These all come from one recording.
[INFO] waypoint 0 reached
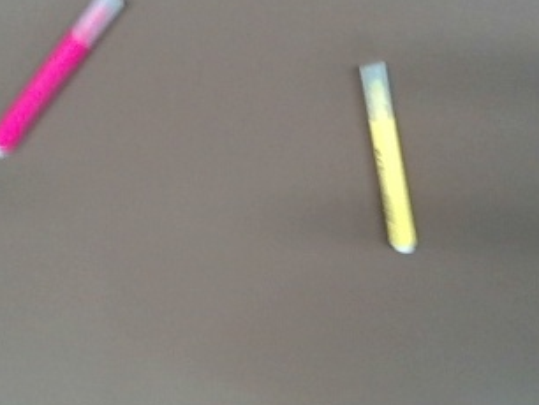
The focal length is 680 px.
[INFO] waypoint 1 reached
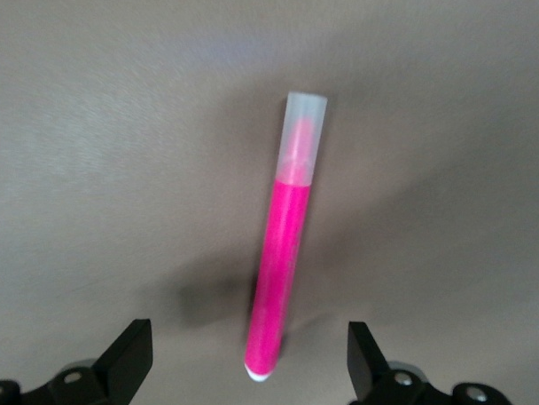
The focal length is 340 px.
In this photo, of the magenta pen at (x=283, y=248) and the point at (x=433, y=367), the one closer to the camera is the magenta pen at (x=283, y=248).
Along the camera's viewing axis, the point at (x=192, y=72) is 13.9 centimetres out.
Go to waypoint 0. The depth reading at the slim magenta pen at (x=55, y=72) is 42.1 centimetres.
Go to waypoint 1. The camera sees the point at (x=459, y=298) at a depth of 16.4 centimetres.
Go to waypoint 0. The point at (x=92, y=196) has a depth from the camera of 46.4 centimetres.
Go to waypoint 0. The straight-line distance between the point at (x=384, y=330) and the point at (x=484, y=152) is 15.0 centimetres.
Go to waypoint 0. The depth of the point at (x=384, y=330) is 51.3 centimetres.
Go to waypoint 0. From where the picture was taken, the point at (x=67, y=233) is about 47.5 centimetres away.
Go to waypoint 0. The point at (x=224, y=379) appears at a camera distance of 52.9 centimetres.
